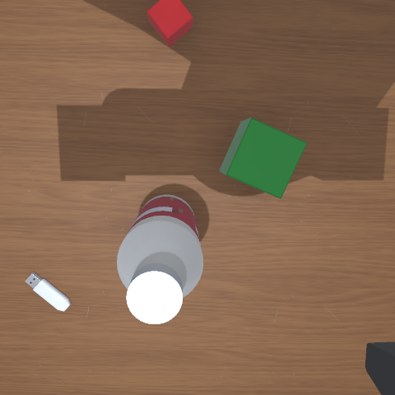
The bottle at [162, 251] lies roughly 128 millimetres from the fingertips.
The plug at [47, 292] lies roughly 322 millimetres from the fingertips.
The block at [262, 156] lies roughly 243 millimetres from the fingertips.
